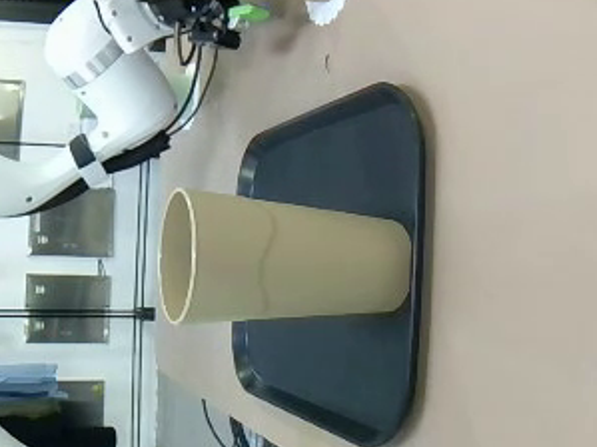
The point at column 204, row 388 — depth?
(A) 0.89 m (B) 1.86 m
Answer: (A)
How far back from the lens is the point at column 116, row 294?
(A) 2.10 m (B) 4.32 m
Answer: (B)
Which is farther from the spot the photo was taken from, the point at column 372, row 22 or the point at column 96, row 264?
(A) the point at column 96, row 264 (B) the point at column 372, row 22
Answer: (A)
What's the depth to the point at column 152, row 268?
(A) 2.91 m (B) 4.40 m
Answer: (B)
